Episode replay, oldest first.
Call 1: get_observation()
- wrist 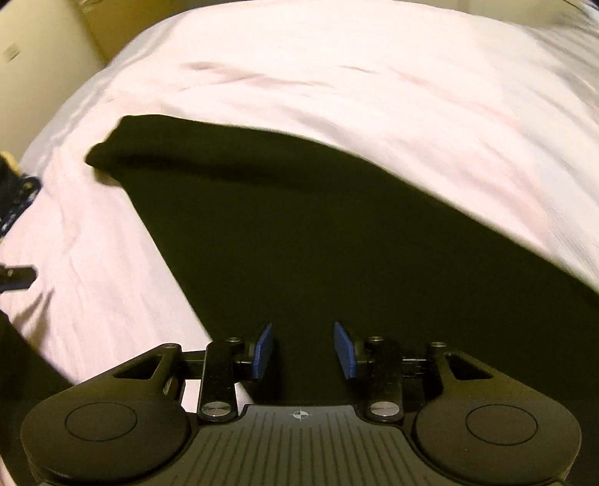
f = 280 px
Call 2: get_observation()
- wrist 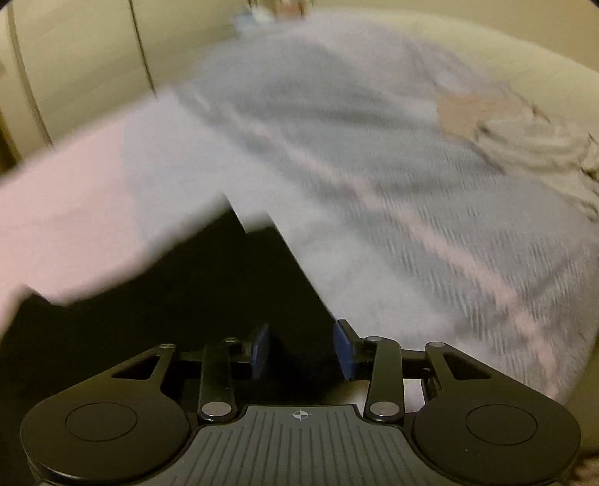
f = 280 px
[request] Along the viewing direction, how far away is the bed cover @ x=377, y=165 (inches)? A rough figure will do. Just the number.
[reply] 15
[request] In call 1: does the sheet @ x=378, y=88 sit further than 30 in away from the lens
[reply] No
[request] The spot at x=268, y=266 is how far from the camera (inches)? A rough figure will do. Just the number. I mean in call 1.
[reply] 9
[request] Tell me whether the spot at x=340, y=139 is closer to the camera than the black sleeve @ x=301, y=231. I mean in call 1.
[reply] No
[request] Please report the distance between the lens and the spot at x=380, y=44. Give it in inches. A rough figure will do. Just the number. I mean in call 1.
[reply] 17
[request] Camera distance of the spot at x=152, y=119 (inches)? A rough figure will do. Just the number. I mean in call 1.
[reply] 16
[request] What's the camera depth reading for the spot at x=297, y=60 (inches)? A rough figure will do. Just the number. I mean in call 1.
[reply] 17
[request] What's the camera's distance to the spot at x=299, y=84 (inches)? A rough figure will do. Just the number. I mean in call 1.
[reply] 15
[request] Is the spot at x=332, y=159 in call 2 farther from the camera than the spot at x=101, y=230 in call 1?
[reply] Yes
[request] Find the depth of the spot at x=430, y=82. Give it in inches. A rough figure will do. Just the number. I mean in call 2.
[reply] 22
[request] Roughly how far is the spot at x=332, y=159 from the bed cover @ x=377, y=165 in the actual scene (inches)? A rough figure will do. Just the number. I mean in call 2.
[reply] 3
